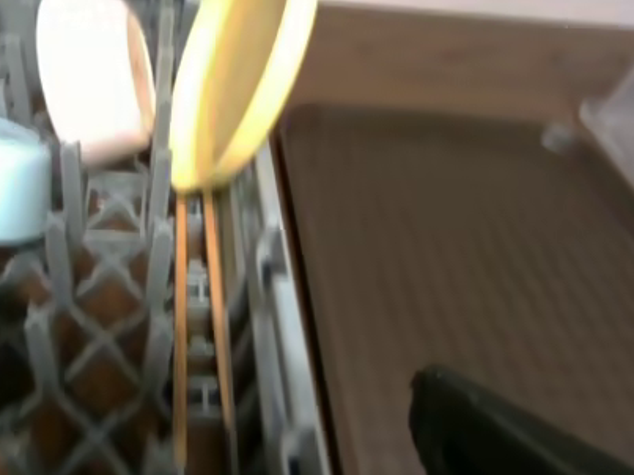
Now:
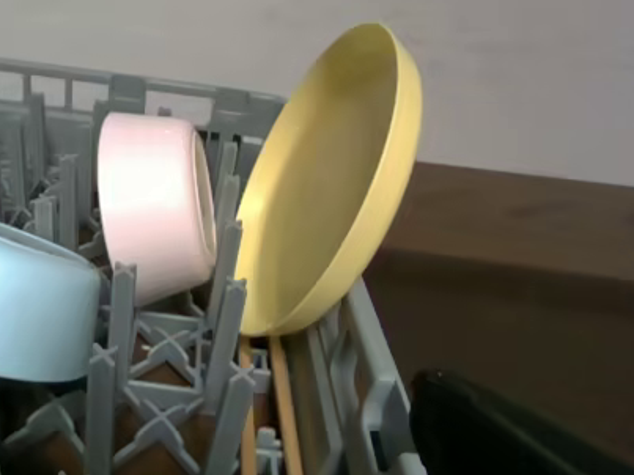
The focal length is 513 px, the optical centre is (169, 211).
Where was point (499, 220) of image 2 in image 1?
[426, 65]
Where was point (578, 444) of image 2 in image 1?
on the gripper
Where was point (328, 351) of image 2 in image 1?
[242, 200]
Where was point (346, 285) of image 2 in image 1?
[250, 151]
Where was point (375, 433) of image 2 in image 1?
[264, 262]
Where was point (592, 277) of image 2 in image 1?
[494, 117]
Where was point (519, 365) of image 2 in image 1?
[412, 198]
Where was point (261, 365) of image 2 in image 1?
[196, 211]
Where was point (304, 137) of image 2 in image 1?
[235, 2]
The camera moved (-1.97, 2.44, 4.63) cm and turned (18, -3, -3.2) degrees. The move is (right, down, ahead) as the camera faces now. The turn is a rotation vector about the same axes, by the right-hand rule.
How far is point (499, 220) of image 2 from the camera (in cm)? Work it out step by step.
Same point in image 1: (426, 65)
Lens distortion: small
Corrected for the turn = (426, 65) rotated by (-18, 3, 3.2) degrees = (454, 243)
Disparity in x = 454 − 499 = -45 px
Pixels from centre = 454 − 169 = 285 px
Depth = (focal length × move right − pixels from centre × move ahead) ÷ disparity = (513 × (-1.97) − 285 × 4.63) ÷ (-45) = (-1010.61 − 1319.55) ÷ (-45) = -2330.16 ÷ (-45) = 51.8 cm
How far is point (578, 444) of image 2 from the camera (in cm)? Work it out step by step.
Same point in image 1: it moves with the camera, so can't triangulate
Depth by eye ≈ 6.5 cm
